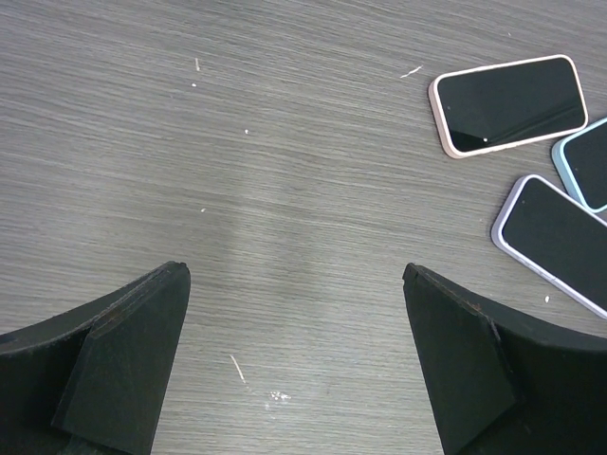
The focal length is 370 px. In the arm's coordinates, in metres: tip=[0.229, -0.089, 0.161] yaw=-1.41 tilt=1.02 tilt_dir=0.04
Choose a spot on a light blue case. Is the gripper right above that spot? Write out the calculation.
Light blue case: pixel (572, 187)
Going straight down, the gripper lands at: (263, 277)
Gap right in the image ~ 0.280 m
Gap up in the image ~ 0.079 m
Image right, in the arm's axes = (cos(yaw), sin(yaw)) = (cos(-1.41), sin(-1.41)) = (0.160, -0.987)
Image up, in the arm's axes = (-sin(yaw), cos(yaw)) = (0.987, 0.160)
Move = gap right * image right + gap up * image up = 0.280 * (0.160, -0.987) + 0.079 * (0.987, 0.160) = (0.123, -0.264) m
Goal = tip + move = (0.229, -0.089) + (0.123, -0.264) = (0.352, -0.353) m
Distance to move = sqrt(0.123**2 + (-0.264)**2) = 0.291 m
Lined up (within 0.02 m)? 0.291 >= 0.02, so no
